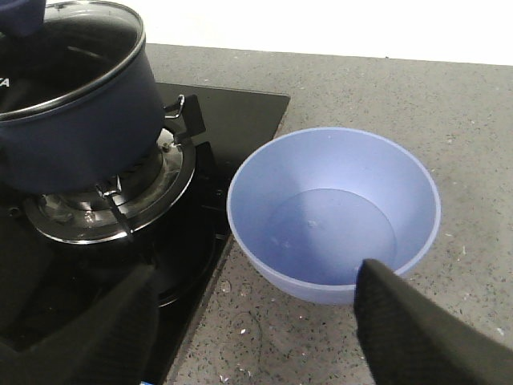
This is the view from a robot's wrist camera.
1. Please say if the light blue bowl @ x=334, y=212 is on the left or right of the tool. Reply in plain English.
From what I can see, right.
2. How far past the fingertips, in the pointing direction, is the light blue bowl @ x=334, y=212? Use cm. Reply in plain English.
21.6 cm along the approach axis.
